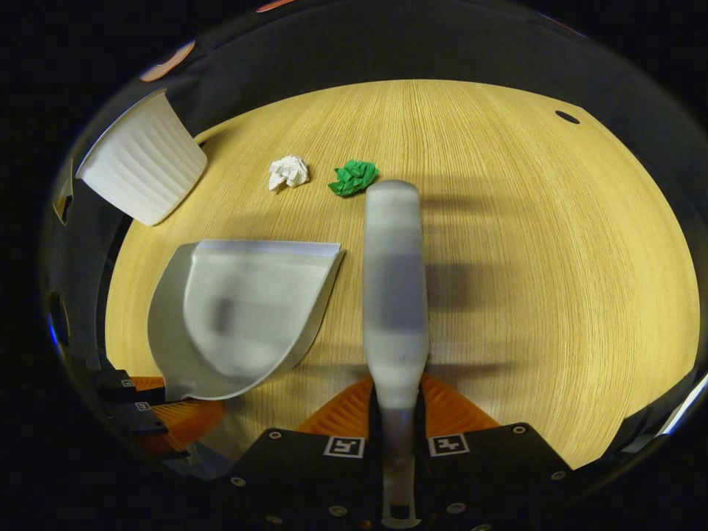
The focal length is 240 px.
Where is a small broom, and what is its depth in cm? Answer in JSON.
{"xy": [394, 287], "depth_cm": 11.1}
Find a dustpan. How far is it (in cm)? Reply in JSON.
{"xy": [247, 310], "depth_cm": 18.0}
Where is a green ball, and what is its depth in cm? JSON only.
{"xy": [353, 178], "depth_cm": 19.5}
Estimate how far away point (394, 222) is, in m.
0.119
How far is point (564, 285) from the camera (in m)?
0.156
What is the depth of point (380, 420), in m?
0.100
